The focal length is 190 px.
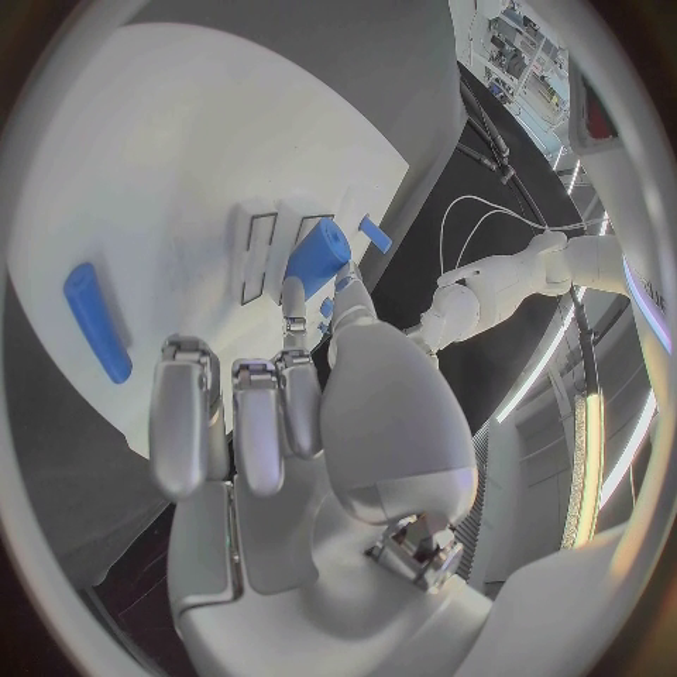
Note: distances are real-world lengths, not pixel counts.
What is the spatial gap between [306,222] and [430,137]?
1.014 ft

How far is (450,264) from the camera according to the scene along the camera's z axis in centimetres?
62.0

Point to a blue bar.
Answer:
(95, 322)

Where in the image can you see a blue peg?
(316,254)

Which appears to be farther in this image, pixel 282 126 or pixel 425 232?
pixel 425 232

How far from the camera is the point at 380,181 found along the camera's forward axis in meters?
0.201

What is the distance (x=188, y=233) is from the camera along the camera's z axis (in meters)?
0.071

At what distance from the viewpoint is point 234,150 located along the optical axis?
0.212 ft

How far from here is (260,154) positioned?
7.6 cm

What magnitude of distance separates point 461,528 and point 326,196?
67.52 inches

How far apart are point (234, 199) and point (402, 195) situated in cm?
33.8

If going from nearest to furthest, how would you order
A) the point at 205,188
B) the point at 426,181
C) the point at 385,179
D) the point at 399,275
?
the point at 205,188 < the point at 385,179 < the point at 426,181 < the point at 399,275

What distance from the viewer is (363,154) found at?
0.466 ft

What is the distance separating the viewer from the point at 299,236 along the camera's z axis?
4.90 inches

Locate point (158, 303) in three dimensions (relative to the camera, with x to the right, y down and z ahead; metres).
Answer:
(-0.090, -0.014, 0.076)

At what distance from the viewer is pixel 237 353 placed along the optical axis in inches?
7.13

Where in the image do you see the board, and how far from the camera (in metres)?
(270, 254), 0.117 metres

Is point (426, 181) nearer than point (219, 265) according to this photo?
No

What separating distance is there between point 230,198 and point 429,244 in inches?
28.61

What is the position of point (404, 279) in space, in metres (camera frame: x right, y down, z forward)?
(0.297, -0.192, 0.737)
